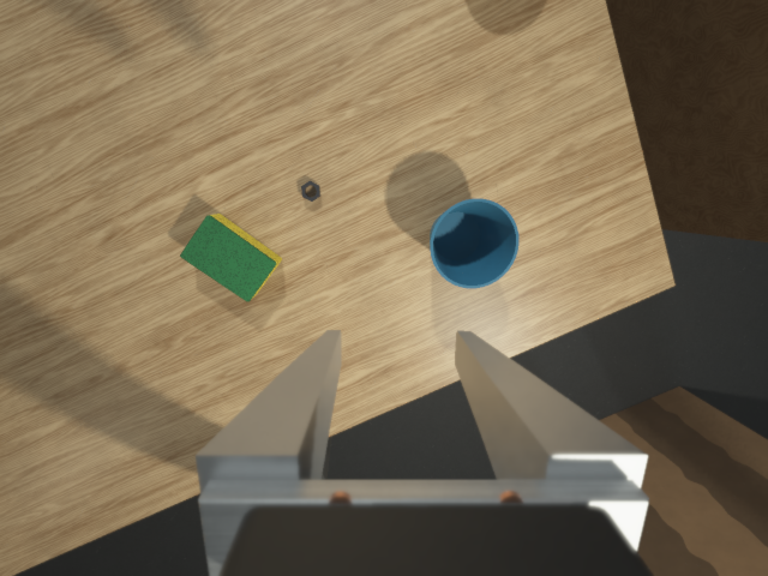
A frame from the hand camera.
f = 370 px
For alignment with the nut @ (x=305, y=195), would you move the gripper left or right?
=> left
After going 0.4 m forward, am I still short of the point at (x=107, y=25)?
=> no
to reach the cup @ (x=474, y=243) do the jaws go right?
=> yes
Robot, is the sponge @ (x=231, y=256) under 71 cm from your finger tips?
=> yes
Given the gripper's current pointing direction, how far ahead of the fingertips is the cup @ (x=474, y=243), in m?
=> 0.28 m
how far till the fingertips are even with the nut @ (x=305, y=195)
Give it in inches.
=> 10 in
